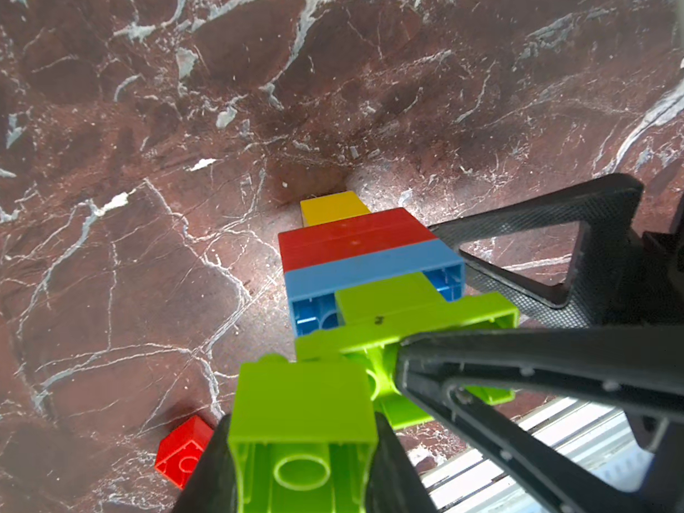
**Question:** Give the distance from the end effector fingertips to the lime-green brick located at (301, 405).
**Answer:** Around 1.6 cm, I'd say.

